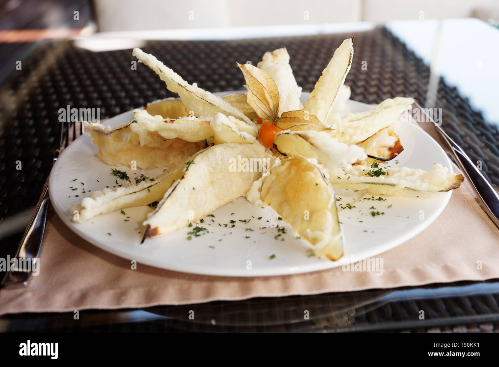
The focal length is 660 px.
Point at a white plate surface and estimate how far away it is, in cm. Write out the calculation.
Position in the image: (243, 238)
Opposite edges: (61, 217), (441, 212)
Span in the image = √((441 - 61)² + (217 - 212)²) = 380 px
Real span ≈ 26.4 cm
Depth = focal length · real span / span in the image = 660 · 26.4 / 380 = 45.9 cm
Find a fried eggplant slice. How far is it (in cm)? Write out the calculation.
Position in the image: (396, 179)
Opposite edges: (329, 177), (463, 179)
Span in the image = √((463 - 329)² + (179 - 177)²) = 134 px
Real span ≈ 9.9 cm
Depth = focal length · real span / span in the image = 660 · 9.9 / 134 = 48.8 cm
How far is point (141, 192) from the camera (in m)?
0.483
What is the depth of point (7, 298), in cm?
43.6
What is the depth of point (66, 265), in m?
0.463
